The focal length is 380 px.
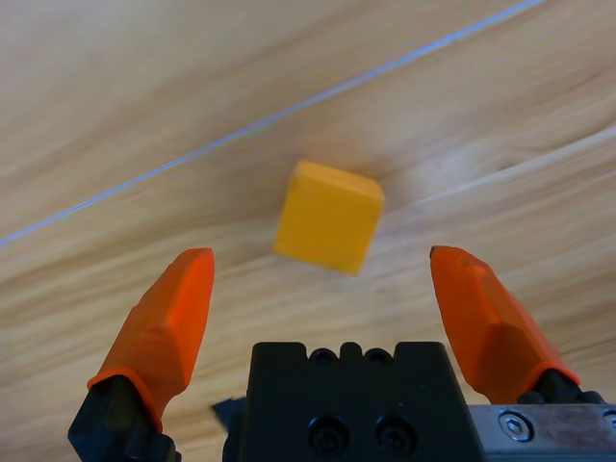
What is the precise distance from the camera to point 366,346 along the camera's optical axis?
0.232 meters

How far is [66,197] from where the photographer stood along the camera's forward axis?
213mm

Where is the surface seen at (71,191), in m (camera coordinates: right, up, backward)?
(-0.133, 0.027, -0.211)

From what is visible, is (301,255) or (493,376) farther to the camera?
(301,255)

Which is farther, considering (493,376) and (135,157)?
(135,157)

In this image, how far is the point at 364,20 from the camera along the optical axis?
0.169 meters

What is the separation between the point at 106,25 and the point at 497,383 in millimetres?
219

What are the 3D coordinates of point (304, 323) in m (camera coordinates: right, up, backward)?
(-0.002, -0.052, -0.229)

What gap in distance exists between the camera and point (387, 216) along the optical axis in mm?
201

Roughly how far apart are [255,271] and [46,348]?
16.2 cm

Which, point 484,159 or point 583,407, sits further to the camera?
point 484,159

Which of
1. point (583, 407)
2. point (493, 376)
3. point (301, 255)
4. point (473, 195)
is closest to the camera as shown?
point (583, 407)

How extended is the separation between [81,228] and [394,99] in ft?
0.618

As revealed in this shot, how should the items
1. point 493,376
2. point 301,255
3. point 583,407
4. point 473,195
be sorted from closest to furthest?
point 583,407 < point 493,376 < point 301,255 < point 473,195

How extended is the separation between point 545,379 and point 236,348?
0.187 meters

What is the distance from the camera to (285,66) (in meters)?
0.179

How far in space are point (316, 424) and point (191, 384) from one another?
0.709 feet

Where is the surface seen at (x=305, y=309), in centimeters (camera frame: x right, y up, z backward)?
(-0.1, -4.2, -22.6)

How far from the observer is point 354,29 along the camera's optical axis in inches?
6.72

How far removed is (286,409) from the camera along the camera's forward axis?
67 mm

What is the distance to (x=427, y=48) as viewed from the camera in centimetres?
17.1

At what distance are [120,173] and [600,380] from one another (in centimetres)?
30.6

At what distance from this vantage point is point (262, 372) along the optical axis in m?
0.074
